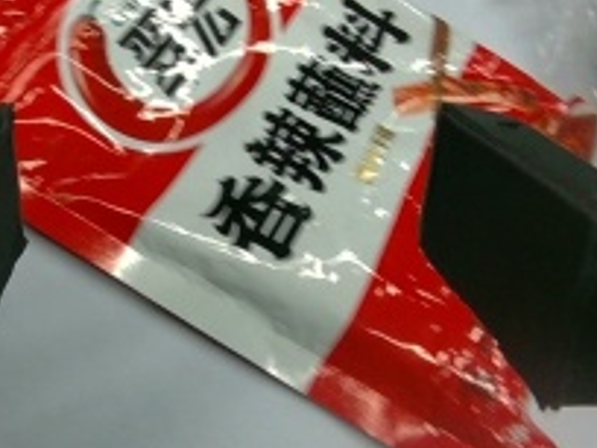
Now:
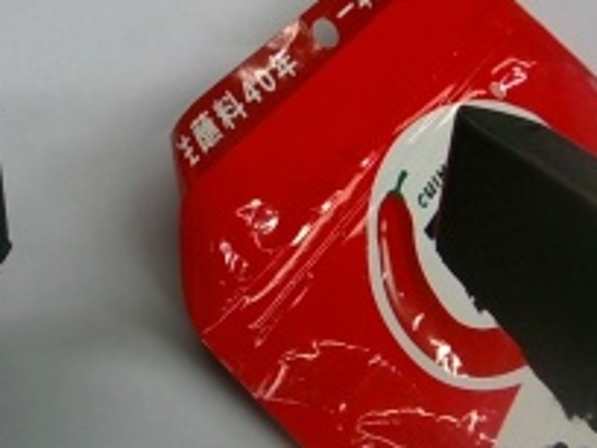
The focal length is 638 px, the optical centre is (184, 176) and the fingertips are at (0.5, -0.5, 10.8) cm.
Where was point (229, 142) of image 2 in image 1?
out of view
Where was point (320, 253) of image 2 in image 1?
[14, 69]
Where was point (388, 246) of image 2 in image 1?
[80, 56]
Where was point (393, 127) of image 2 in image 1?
out of view
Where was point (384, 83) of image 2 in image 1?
out of view
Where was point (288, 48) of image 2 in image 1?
out of view
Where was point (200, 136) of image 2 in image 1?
out of view
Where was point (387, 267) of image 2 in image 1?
[79, 72]
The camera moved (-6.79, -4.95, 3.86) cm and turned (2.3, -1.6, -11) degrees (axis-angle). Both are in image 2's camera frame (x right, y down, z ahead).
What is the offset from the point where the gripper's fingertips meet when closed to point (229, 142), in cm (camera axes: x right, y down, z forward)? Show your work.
Same point in image 1: out of view, so can't triangulate
Estimated depth ≈ 14.2 cm
Right of the camera = (x − centre x) × depth ÷ focal length = (229 − 184) × 14.2 ÷ 638 = 1.0 cm
Down from the camera = (y − centre y) × depth ÷ focal length = (142 − 176) × 14.2 ÷ 638 = -0.8 cm
From the fingertips = (right, down, depth) − fingertips = (1.0, -0.8, 14.2) − (0.5, -0.5, 10.8) = (0.5, -0.3, 3.4) cm
Between the fingers? no
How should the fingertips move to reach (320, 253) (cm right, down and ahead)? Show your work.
Same point in image 1: (14, 69)
Lens distortion: small
Without the rotation = (14, 69) rotated by (-2.3, 1.6, 11) degrees = (55, 67)
Parallax in x = 55 − 320 = -265 px
Pixels from centre = 55 − 184 = -129 px
Depth = (focal length × move right − pixels from centre × move ahead) ÷ parallax = (638 × (-6.79) − (-129) × 3.86) ÷ (-265) = (-4332.02 − (-497.94)) ÷ (-265) = -3834.08 ÷ (-265) = 14.5 cm
Right of the camera = (x − centre x) × depth ÷ focal length = (320 − 184) × 14.5 ÷ 638 = 3.1 cm
Down from the camera = (y − centre y) × depth ÷ focal length = (253 − 176) × 14.5 ÷ 638 = 1.8 cm
From the fingertips = (right, down, depth) − fingertips = (3.1, 1.8, 14.5) − (0.5, -0.5, 10.8) = (2.6, 2.3, 3.7) cm
Between the fingers? no
